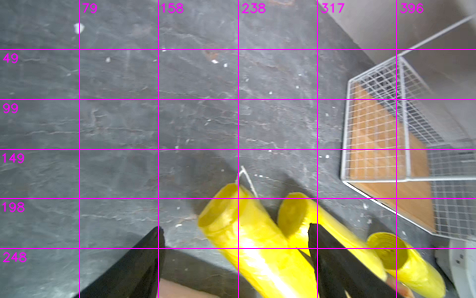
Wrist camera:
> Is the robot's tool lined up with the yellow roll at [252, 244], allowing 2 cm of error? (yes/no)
no
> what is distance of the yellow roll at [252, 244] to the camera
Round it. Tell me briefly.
The yellow roll at [252, 244] has a depth from the camera of 13 cm.
